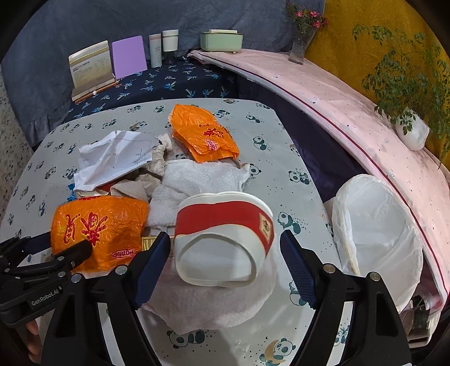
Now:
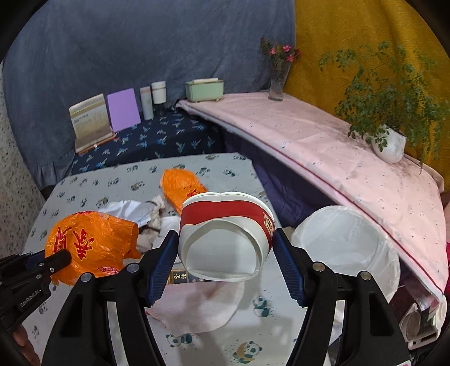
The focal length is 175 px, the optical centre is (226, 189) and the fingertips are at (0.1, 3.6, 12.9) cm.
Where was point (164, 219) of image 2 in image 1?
[170, 163]
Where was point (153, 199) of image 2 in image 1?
[158, 137]
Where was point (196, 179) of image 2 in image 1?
[214, 119]
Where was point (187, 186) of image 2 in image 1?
[203, 124]
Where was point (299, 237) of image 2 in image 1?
[342, 202]
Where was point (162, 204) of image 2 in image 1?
[169, 144]
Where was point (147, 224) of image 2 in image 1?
[146, 167]
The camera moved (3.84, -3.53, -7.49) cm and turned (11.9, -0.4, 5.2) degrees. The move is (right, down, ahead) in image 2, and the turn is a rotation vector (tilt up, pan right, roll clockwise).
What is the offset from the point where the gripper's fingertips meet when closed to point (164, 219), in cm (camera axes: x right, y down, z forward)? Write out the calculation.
In image 1: (170, 163)
Lens distortion: too large to triangulate
Depth by eye: about 29.3 cm
Right of the camera: about -11.0 cm
Down from the camera: about 5.3 cm
From the fingertips = (right, down, depth) - fingertips = (-11.0, 5.3, 29.3) - (0.1, 3.6, 12.9) = (-11.1, 1.7, 16.4) cm
Between the fingers? no
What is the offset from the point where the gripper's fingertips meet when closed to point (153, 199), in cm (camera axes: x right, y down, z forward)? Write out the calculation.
In image 1: (158, 137)
Lens distortion: too large to triangulate
Depth by eye: about 31.9 cm
Right of the camera: about -14.1 cm
Down from the camera: about 1.9 cm
From the fingertips = (right, down, depth) - fingertips = (-14.1, 1.9, 31.9) - (0.1, 3.6, 12.9) = (-14.2, -1.7, 19.0) cm
Between the fingers? no
